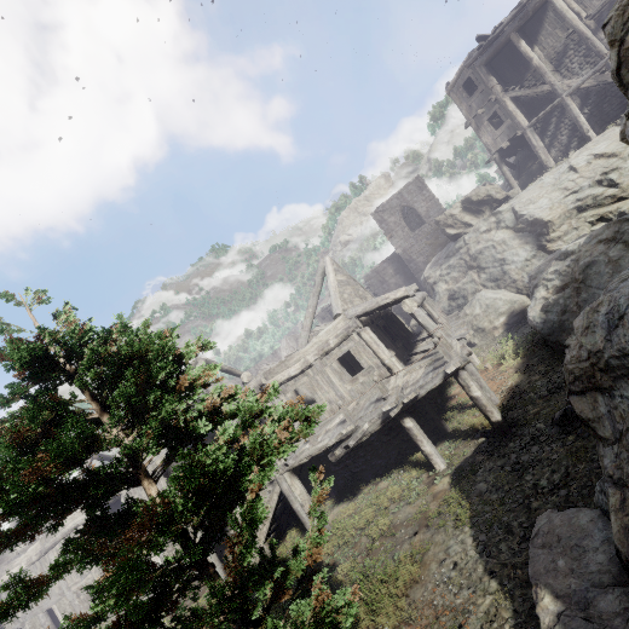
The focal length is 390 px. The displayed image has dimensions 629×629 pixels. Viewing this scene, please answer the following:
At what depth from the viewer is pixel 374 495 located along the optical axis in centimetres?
1305

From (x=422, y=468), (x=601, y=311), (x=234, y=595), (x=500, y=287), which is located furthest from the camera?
(x=500, y=287)

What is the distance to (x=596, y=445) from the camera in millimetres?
6397

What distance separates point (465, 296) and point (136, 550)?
2272 cm

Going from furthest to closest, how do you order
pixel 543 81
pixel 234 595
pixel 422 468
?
pixel 543 81 → pixel 422 468 → pixel 234 595

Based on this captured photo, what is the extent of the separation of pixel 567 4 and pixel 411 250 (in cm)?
2081

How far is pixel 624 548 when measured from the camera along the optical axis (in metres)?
4.53

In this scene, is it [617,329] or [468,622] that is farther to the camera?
[468,622]

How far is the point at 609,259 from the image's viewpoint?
425 inches

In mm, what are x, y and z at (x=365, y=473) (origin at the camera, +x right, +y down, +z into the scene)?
(2001, 6125, 14713)

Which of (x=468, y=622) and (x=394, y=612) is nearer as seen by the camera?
(x=468, y=622)

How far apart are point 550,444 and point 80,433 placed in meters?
9.61

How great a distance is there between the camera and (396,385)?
12.8 metres

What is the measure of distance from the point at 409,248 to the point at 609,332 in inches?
1338

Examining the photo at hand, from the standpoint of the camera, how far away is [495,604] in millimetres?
6206

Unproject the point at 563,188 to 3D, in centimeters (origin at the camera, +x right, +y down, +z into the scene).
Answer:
(1249, -630, 1911)

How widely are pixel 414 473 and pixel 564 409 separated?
5102 mm

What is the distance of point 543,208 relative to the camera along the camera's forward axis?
18850 millimetres

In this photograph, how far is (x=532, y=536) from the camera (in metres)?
6.28

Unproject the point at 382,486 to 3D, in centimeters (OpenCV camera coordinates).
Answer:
(241, 605, 1338)

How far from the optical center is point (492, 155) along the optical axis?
24932 mm

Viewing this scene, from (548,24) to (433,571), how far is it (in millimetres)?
29131

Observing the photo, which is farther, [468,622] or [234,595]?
[468,622]
